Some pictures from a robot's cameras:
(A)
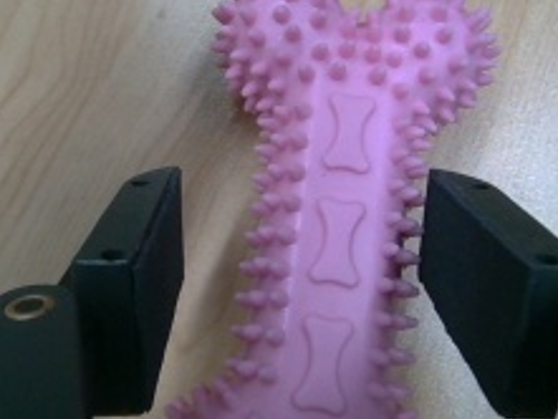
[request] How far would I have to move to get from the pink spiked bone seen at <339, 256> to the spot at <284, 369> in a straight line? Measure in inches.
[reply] 0.7 inches
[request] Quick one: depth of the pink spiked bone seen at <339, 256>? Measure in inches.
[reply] 3.3 inches
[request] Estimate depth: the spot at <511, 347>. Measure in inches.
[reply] 2.9 inches
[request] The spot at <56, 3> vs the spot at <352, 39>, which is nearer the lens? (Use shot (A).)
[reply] the spot at <352, 39>
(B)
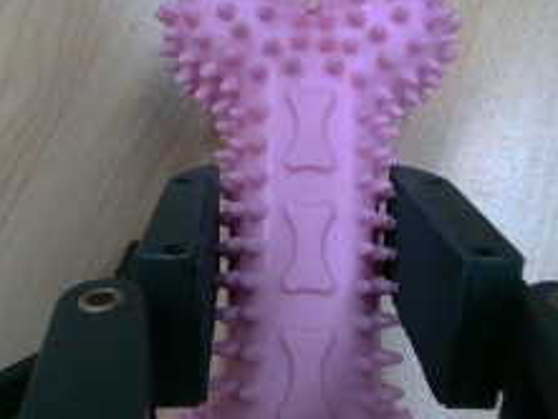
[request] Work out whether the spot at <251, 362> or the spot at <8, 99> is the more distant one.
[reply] the spot at <8, 99>
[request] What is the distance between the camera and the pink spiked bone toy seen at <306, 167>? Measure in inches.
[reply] 3.4 inches
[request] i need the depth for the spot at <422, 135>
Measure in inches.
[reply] 5.4 inches
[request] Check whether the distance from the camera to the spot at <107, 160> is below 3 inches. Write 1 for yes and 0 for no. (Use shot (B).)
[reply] 0
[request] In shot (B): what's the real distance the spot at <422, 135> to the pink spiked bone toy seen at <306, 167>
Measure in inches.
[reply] 2.5 inches
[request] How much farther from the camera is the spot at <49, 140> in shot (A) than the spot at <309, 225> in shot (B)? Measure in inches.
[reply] 1.7 inches
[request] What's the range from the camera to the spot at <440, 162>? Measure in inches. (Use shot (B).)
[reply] 5.4 inches
